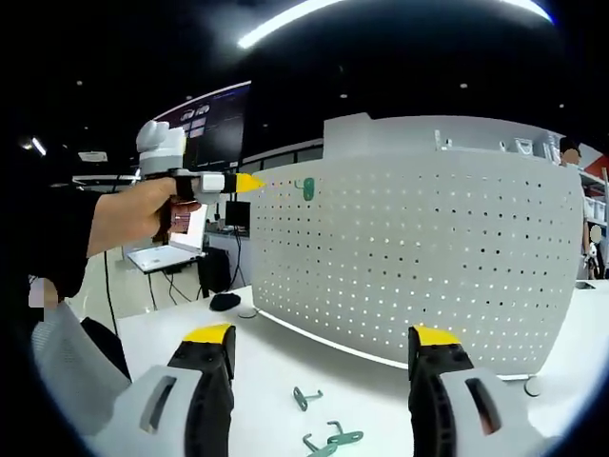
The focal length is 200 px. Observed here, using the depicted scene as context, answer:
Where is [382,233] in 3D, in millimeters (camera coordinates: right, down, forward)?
(103, 0, 305)

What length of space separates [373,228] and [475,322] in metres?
0.233

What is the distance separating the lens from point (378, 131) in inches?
106.42

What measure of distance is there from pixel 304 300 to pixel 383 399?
254 millimetres

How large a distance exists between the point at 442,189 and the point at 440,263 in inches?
4.21

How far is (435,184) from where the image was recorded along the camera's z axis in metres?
0.251

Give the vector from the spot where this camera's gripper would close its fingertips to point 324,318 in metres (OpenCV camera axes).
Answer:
(0.003, 0.115, 0.253)

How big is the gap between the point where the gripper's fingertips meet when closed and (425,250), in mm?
206

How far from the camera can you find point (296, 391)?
229 millimetres

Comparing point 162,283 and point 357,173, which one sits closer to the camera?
point 357,173

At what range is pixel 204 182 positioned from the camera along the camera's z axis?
21.4 cm

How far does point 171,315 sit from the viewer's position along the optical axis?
0.405 metres

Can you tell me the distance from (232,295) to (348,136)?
2.906 metres

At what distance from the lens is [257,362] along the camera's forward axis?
1.001ft

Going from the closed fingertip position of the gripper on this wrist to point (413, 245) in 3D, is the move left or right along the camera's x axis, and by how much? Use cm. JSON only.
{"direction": "right", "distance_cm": 13.4}

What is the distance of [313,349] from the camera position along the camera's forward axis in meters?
0.359

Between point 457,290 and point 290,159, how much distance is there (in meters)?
4.335

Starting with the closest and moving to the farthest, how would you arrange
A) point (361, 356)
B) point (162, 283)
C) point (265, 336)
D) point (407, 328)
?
point (407, 328) < point (361, 356) < point (265, 336) < point (162, 283)

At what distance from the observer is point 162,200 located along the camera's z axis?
0.188m

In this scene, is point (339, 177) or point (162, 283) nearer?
point (339, 177)

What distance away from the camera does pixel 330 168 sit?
35.2 centimetres

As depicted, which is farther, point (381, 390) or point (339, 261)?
point (339, 261)

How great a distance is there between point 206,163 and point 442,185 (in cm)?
68.8

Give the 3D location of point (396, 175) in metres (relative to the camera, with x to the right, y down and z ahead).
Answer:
(0.123, -0.090, 0.285)

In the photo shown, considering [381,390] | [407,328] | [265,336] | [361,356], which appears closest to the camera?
[381,390]

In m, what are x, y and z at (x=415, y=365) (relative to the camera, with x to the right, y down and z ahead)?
(0.047, 0.062, 0.072)

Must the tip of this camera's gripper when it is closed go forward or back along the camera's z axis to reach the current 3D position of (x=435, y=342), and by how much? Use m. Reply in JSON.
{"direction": "back", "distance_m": 0.050}
